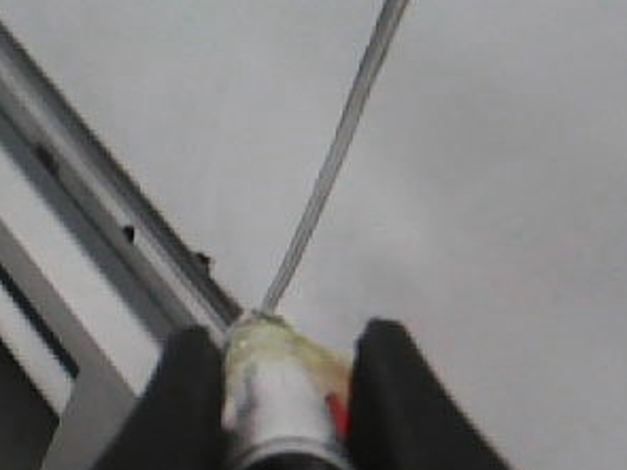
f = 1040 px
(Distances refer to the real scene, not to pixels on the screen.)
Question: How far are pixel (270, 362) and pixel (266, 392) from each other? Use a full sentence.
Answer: The distance of pixel (270, 362) from pixel (266, 392) is about 1.2 cm.

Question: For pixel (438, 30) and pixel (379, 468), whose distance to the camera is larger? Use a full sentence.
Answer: For pixel (438, 30) versus pixel (379, 468), the deeper object is pixel (438, 30).

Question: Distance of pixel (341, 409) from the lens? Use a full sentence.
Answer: Pixel (341, 409) is at a depth of 11.4 cm.

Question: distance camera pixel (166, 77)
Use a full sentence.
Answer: From the viewpoint of this photo, pixel (166, 77) is 27.6 cm away.

